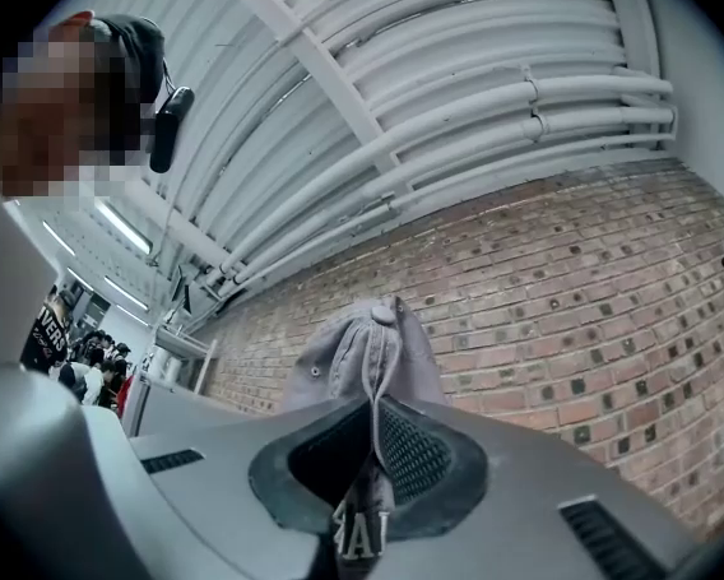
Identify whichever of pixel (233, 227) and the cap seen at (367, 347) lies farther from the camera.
Pixel (233, 227).
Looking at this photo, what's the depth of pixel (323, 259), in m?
1.392 meters.
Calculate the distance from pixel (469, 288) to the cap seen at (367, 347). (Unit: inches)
24.7 inches.
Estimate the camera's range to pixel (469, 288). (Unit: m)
0.615 meters.
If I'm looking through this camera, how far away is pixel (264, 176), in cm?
126.8 centimeters.
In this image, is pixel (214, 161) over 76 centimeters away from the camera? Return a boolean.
True
